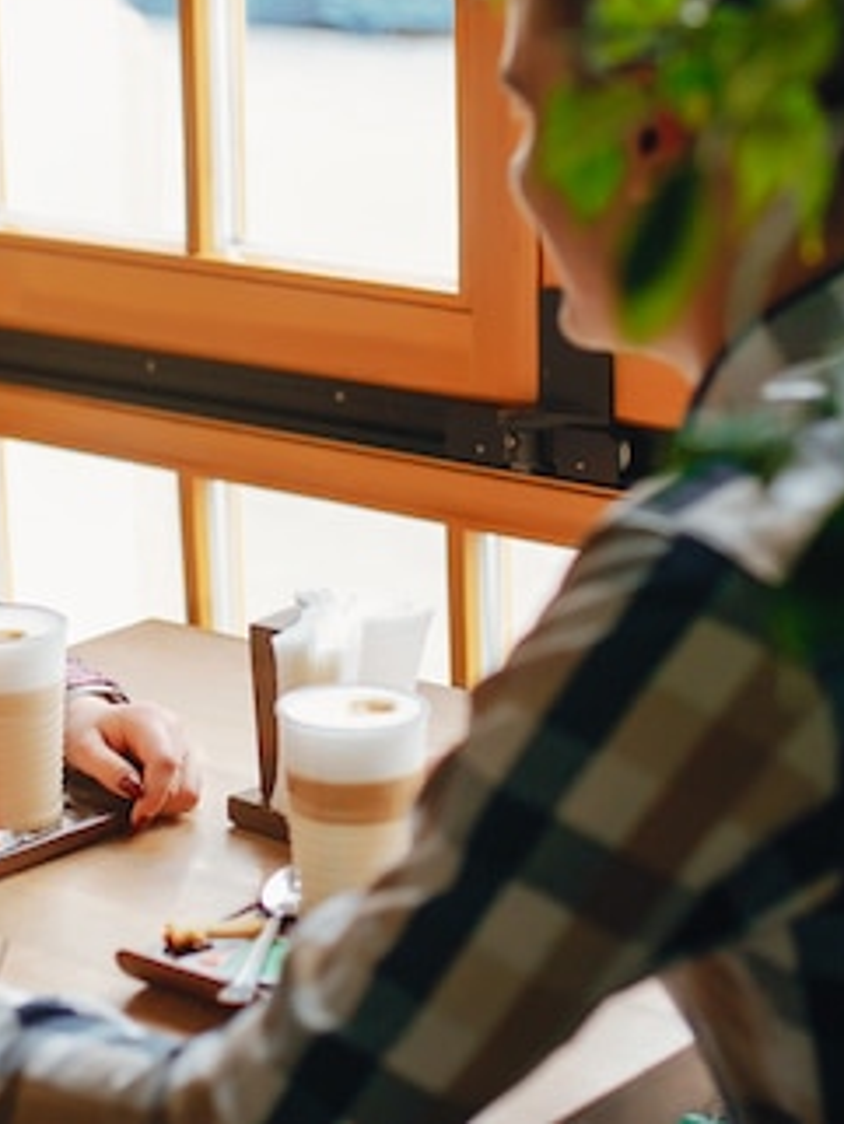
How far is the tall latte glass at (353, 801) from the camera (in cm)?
165.2
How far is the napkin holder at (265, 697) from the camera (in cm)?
186.3
